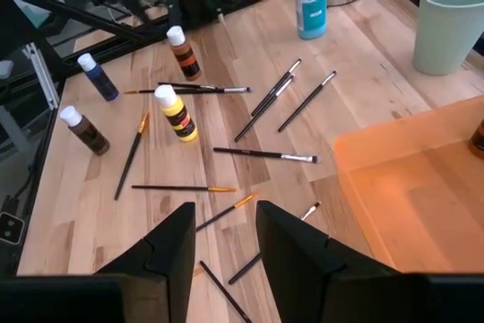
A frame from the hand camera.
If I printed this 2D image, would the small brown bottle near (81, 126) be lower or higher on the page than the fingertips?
higher
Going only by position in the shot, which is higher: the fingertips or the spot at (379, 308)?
the fingertips
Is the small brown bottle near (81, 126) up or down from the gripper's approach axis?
down
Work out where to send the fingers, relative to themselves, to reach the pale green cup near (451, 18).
right 0.269 m, up 0.092 m and forward 0.269 m
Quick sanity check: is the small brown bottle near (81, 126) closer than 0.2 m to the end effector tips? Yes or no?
no
